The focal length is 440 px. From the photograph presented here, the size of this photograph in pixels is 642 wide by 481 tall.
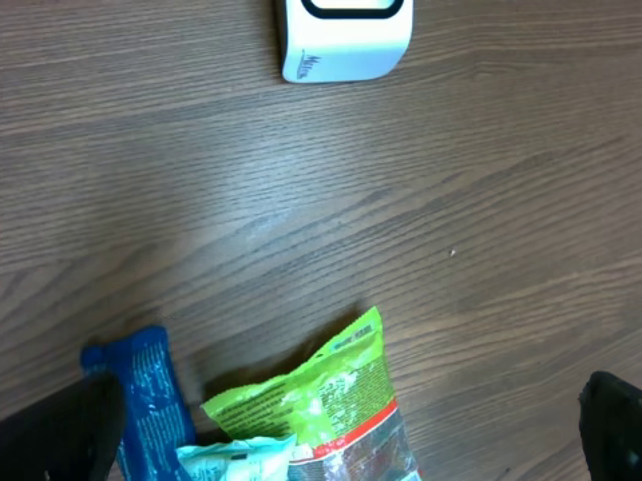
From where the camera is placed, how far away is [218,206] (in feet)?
1.094

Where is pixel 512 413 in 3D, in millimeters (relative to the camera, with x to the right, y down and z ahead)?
(181, 163, 396)

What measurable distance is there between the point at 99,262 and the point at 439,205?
27.0 centimetres

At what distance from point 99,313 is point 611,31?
52.6 cm

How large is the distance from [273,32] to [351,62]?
0.232ft

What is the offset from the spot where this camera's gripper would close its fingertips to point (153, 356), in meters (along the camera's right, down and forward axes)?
(-0.118, 0.044, 0.204)

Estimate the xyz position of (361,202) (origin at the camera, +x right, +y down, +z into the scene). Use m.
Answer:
(0.034, -0.031, 0.358)

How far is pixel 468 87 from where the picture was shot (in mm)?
377

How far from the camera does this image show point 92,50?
12.30 inches

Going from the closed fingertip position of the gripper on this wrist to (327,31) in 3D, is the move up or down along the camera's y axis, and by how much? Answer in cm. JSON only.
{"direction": "up", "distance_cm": 17.2}

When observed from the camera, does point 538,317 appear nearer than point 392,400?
No

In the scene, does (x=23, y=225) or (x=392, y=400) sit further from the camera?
(x=392, y=400)

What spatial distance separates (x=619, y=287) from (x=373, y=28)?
1.163ft

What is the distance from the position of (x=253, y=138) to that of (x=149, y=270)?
0.125 meters

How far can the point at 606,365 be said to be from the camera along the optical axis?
41.9 cm

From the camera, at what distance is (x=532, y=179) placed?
0.394 metres

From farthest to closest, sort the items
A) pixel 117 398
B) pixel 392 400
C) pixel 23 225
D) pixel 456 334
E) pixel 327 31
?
pixel 456 334
pixel 392 400
pixel 23 225
pixel 327 31
pixel 117 398

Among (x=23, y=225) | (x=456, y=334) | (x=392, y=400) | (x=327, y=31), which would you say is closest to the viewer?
(x=327, y=31)

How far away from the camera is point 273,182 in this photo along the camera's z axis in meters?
0.342

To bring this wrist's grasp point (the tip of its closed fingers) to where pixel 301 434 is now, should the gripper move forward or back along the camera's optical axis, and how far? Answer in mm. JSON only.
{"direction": "forward", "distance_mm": 220}

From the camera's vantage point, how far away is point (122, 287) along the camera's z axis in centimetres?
32.0

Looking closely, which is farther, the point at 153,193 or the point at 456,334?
the point at 456,334

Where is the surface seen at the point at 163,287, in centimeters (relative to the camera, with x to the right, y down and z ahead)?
(-11.5, 3.5, 32.6)

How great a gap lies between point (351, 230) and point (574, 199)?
0.229 metres

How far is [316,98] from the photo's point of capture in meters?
0.348

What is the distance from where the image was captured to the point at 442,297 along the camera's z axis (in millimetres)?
376

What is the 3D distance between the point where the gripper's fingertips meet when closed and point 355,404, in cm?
24.6
